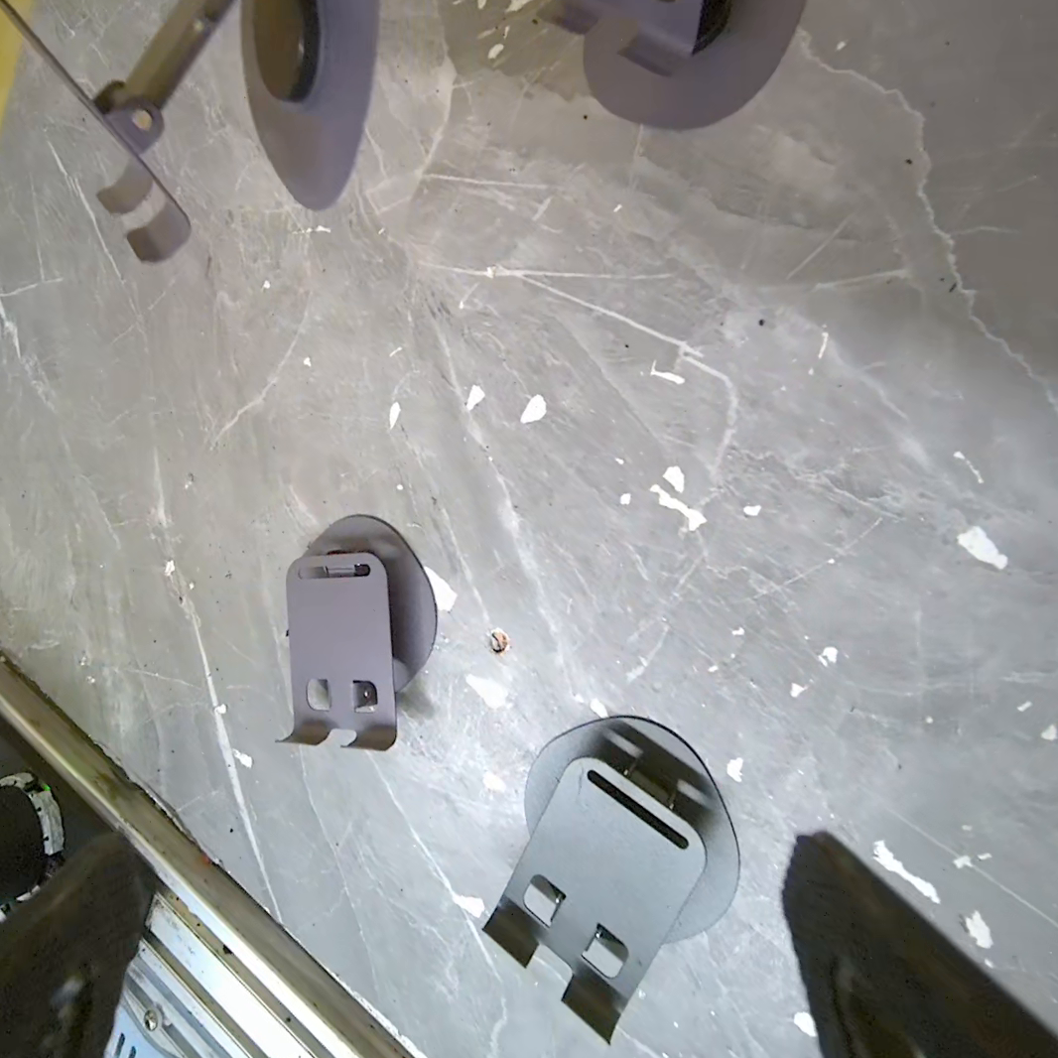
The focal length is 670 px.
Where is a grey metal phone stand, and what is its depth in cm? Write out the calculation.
Position in the image: (623, 877)
Opposite edges: (517, 961), (698, 757)
Span in the image = √((698 - 517)² + (961 - 757)²) = 273 px
Real span ≈ 10.6 cm
Depth = focal length · real span / span in the image = 670 · 10.6 / 273 = 26.0 cm
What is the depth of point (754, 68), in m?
0.260
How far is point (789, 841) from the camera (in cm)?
25.0
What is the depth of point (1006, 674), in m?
0.223
